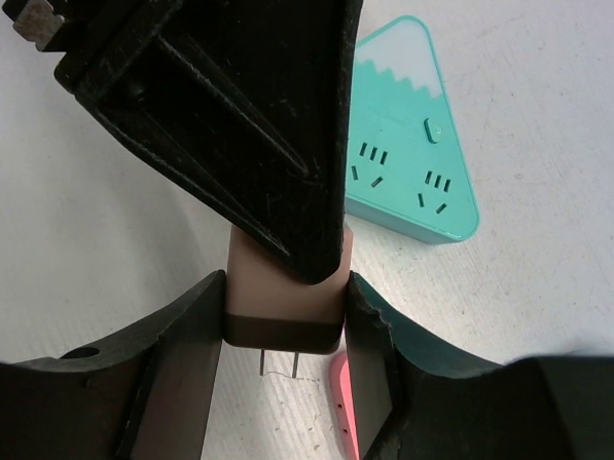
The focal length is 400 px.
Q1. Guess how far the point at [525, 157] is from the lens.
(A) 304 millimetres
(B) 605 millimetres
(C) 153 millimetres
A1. (A) 304 millimetres

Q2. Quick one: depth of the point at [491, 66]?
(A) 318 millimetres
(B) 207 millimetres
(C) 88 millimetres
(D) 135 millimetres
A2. (A) 318 millimetres

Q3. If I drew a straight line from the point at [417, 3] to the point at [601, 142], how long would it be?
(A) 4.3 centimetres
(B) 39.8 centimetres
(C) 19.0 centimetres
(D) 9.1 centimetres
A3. (C) 19.0 centimetres

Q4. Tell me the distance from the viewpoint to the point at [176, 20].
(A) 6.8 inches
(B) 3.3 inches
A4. (B) 3.3 inches

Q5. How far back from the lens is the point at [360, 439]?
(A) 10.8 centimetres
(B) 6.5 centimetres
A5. (A) 10.8 centimetres

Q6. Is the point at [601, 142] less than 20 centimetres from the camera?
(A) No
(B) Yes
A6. (A) No

